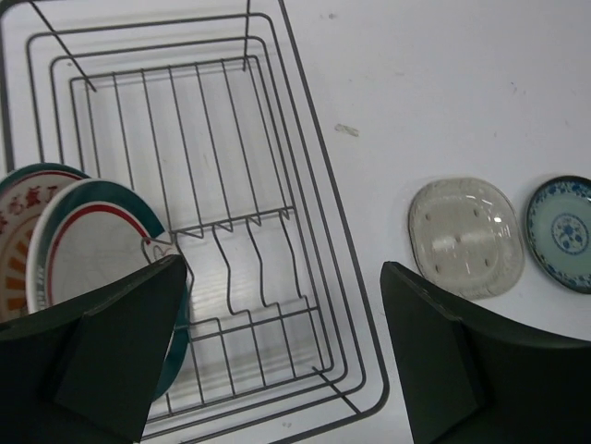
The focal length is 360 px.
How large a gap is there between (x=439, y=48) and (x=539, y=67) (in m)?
0.155

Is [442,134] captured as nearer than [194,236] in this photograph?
No

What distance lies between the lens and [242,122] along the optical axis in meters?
0.432

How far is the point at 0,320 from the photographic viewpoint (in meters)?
0.205

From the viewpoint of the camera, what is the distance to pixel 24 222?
235mm

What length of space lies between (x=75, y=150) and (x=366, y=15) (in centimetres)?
40.9

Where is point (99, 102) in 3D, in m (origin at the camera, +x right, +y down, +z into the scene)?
(-0.225, -0.141, 0.411)

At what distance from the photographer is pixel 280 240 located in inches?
16.03

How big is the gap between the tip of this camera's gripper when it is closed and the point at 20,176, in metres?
0.192

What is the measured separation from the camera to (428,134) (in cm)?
46.5

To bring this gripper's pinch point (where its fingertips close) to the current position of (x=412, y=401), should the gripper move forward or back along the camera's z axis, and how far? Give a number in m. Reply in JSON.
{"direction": "back", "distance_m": 0.041}

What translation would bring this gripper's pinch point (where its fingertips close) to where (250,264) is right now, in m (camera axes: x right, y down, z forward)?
(-0.043, 0.025, 0.246)

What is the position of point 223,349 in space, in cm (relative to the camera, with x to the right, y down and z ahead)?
(-7.3, 12.7, 37.0)

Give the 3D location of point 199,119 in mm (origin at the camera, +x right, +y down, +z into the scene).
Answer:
(-112, -124, 425)

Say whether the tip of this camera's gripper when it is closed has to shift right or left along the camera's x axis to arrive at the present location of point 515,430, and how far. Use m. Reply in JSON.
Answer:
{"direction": "right", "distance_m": 0.045}

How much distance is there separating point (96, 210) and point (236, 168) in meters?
0.170

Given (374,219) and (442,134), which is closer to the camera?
(374,219)

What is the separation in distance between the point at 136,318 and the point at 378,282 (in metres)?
0.338

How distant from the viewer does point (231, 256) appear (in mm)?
394

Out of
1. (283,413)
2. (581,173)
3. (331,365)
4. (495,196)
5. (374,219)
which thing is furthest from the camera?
(581,173)

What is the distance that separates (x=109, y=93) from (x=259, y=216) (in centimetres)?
22.5

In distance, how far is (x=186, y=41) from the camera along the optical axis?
44.5 centimetres

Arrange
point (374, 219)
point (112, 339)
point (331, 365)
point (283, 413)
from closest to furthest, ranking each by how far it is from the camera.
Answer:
point (112, 339)
point (283, 413)
point (331, 365)
point (374, 219)

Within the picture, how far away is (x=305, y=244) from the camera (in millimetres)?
410

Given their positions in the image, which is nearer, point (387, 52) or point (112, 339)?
point (112, 339)

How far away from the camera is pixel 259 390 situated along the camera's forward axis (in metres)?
0.366

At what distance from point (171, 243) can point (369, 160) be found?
0.251 metres
